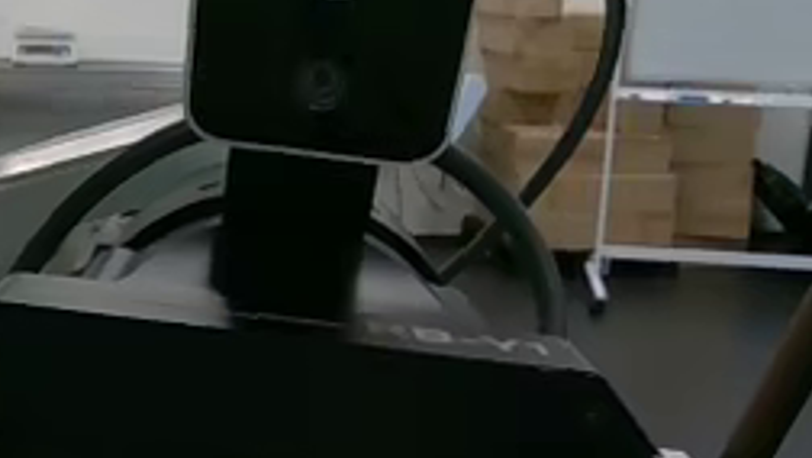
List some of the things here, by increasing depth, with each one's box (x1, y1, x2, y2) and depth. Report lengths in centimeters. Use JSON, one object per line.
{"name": "brown cardboard box", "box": [615, 100, 670, 142], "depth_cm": 489.1}
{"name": "brown cardboard box", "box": [667, 106, 760, 164], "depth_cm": 498.1}
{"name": "brown cardboard box", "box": [677, 161, 754, 242], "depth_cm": 504.2}
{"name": "brown cardboard box", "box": [477, 13, 603, 71], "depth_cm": 511.1}
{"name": "brown cardboard box", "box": [483, 48, 593, 103], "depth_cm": 512.8}
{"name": "brown cardboard box", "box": [480, 87, 577, 126], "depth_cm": 520.4}

